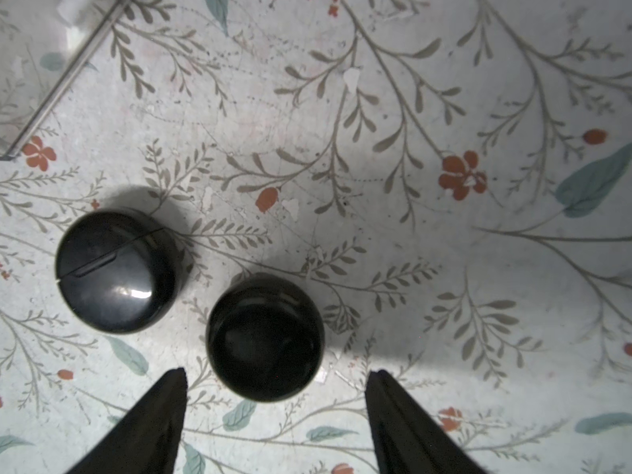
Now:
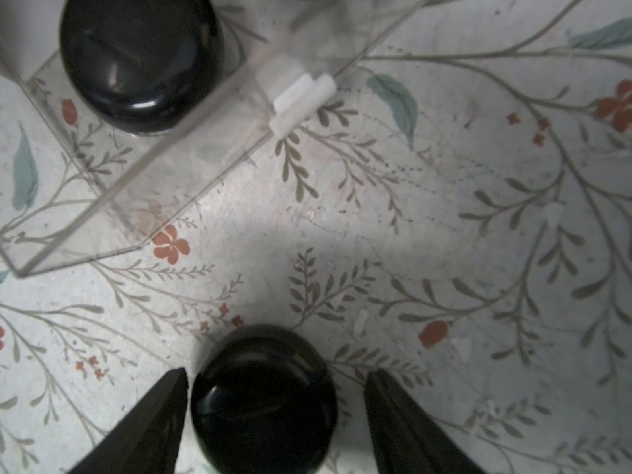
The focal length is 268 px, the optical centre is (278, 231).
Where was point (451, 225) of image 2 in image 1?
[269, 101]
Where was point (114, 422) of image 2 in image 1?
[27, 312]
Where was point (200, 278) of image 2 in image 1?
[70, 180]
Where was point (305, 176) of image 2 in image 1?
[140, 74]
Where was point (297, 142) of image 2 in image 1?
[128, 42]
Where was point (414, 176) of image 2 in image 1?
[232, 61]
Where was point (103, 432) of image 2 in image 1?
[20, 322]
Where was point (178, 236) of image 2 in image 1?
[44, 145]
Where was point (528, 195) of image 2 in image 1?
[329, 64]
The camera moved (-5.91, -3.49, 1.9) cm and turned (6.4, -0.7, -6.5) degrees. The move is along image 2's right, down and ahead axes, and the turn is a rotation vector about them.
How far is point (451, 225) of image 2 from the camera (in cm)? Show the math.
Same point in image 1: (269, 101)
Lens distortion: small, but non-square pixels can throw off triangulation
Depth by eye ≈ 9.5 cm
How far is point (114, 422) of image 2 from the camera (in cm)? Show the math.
Same point in image 1: (27, 312)
Lens distortion: small, but non-square pixels can throw off triangulation
Depth by eye ≈ 10.9 cm
